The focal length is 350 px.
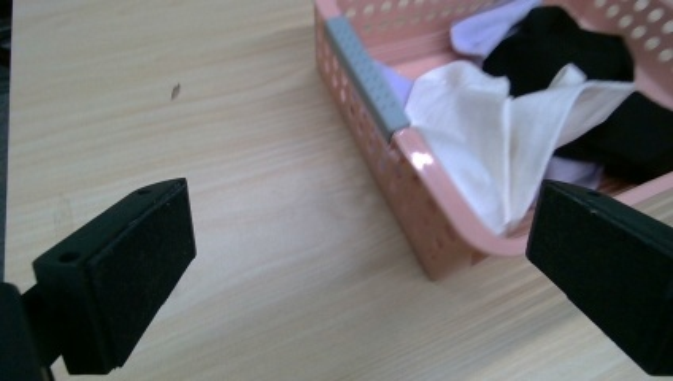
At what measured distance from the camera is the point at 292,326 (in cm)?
18.7

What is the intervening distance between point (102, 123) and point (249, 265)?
0.502 feet

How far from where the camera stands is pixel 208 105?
10.04 inches

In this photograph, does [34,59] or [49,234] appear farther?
[34,59]

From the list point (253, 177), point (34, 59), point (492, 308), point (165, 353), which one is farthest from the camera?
point (34, 59)

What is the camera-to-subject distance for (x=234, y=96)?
26.1cm

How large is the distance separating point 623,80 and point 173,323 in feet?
1.22

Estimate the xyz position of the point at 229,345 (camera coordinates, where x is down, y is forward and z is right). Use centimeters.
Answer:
(8.1, 18.1, -5.7)

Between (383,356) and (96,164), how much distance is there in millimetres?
217

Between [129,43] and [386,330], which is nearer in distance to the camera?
[386,330]

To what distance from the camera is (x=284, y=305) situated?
0.19 meters

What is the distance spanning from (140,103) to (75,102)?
1.81 inches

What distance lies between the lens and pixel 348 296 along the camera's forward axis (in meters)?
0.20

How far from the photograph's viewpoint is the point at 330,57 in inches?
9.13

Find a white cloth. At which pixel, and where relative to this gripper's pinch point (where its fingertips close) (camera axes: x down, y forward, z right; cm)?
[492, 143], offset (-2.9, 8.6, 8.0)

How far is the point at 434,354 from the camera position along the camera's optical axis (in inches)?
7.31

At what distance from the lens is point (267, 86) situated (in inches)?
10.54

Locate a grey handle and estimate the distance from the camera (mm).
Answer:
[369, 88], 160 mm

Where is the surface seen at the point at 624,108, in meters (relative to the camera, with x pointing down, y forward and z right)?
(-0.058, 0.240, 0.203)
